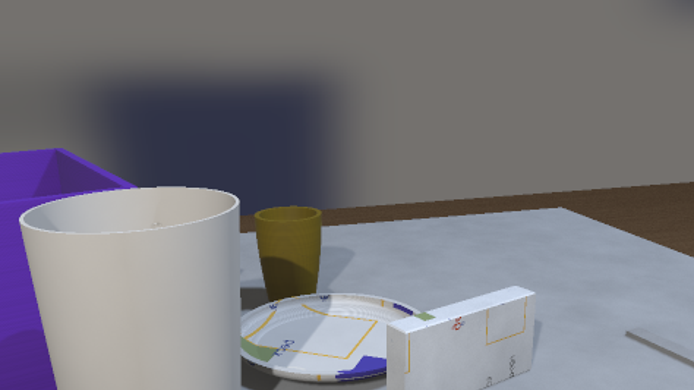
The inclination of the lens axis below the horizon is 12°.
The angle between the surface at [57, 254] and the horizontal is 87°.
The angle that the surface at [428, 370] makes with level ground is 90°.
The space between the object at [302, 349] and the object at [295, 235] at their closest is 1.3 centimeters.
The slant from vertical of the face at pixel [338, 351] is 90°.
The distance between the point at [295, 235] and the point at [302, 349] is 9.6 centimeters.
